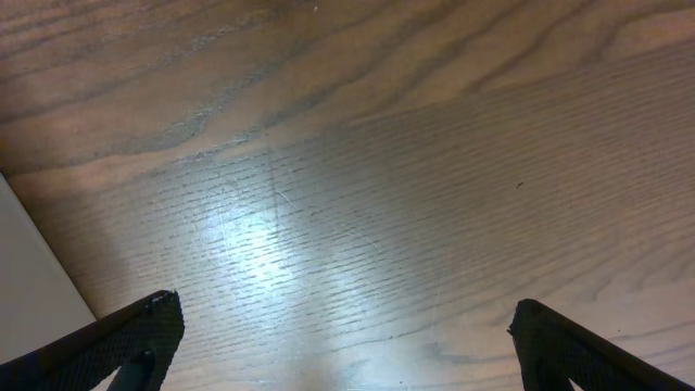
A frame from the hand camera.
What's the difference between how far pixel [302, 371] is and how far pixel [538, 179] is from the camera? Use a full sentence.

The range offset of pixel [302, 371] beyond pixel [538, 179] is 5cm.

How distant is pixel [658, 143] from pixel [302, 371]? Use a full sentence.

Between pixel [302, 371] and pixel [658, 143], the distance is 29cm.

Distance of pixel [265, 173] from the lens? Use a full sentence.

The depth at pixel [265, 173] is 20cm.

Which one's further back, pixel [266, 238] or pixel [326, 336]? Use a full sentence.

Ranking pixel [266, 238] and pixel [326, 336] by depth, the farther comes out as pixel [326, 336].

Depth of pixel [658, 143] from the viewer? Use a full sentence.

The depth at pixel [658, 143] is 22cm.

